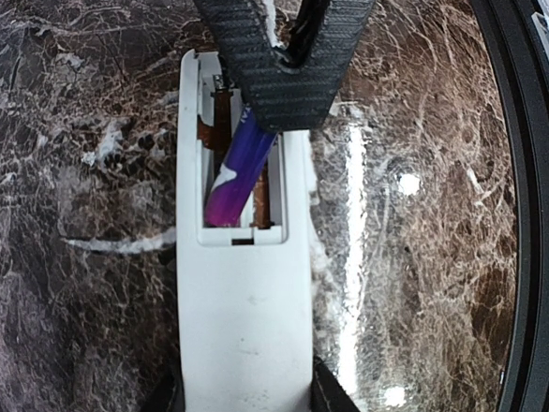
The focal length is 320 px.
1. how to center the jaws on the purple battery at [252, 144]? left or right, up or down, how much
[A] 0 centimeters right, 7 centimeters down [B] 0 centimeters right, 7 centimeters up
B
